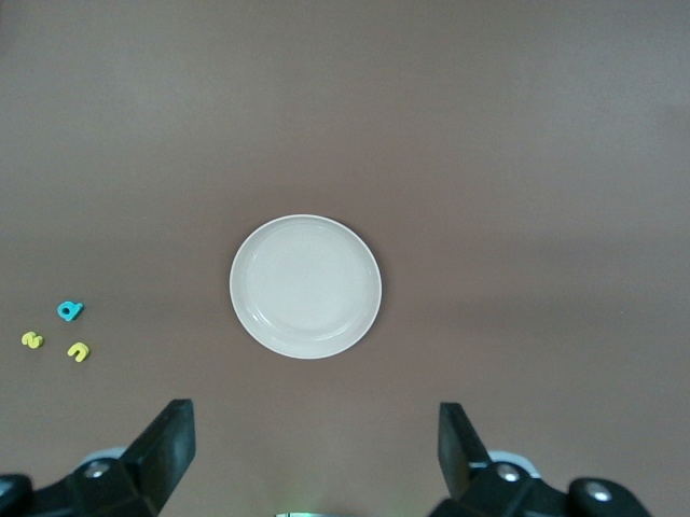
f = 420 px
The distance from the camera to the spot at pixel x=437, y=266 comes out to 55.3 cm.
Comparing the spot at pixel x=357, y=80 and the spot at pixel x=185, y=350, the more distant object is the spot at pixel x=185, y=350.
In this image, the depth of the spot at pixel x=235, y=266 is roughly 54.3 cm.
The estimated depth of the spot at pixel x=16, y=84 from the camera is 51.9 cm.
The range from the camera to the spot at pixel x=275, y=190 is 53.7 cm.
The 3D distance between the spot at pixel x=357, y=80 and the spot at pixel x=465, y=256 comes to 26.0 cm.
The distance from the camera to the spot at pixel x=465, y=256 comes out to 54.8 cm.
